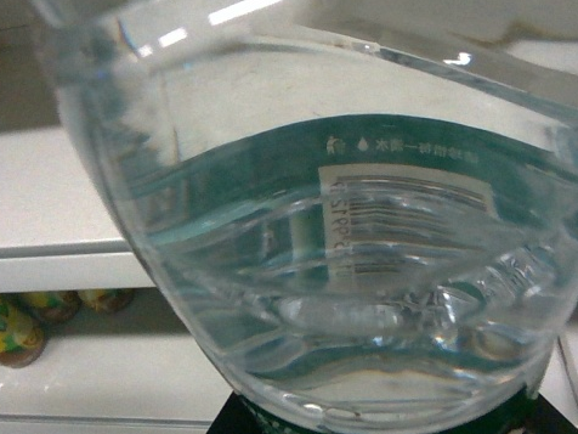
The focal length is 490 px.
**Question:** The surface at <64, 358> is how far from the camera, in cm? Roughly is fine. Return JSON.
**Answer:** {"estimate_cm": 63}

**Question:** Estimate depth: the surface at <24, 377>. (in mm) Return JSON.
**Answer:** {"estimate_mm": 622}

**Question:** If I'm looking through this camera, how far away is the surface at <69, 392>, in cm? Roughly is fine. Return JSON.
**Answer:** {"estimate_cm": 59}

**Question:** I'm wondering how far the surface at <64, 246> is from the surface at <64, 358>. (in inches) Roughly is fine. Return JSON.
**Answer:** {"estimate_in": 15}

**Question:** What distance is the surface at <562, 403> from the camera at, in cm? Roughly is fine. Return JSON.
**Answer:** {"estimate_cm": 44}

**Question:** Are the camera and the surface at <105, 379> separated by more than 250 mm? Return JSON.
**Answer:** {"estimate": true}

